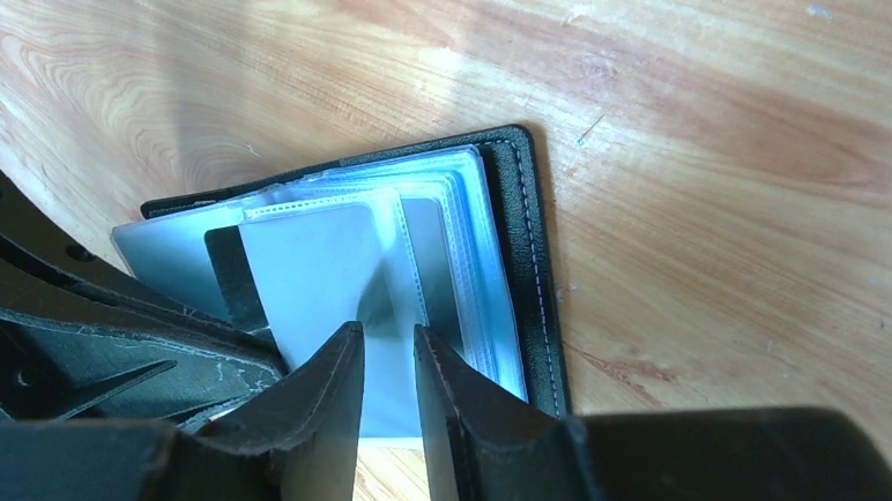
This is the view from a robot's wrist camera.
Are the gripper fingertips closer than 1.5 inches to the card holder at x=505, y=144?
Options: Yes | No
No

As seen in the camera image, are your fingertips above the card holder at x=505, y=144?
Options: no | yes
no

